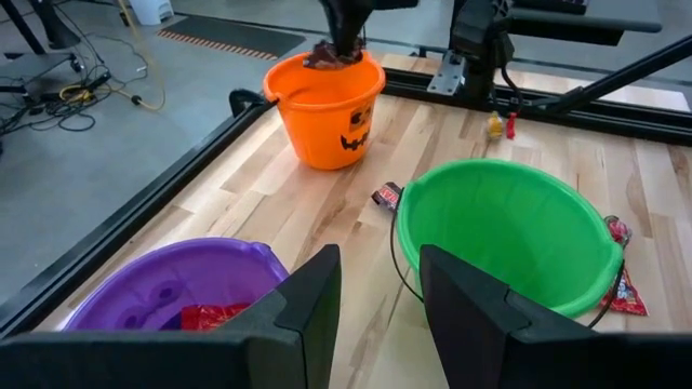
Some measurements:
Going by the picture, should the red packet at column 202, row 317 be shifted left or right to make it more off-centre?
Left
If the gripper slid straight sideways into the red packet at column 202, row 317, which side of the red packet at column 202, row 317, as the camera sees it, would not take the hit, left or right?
Left
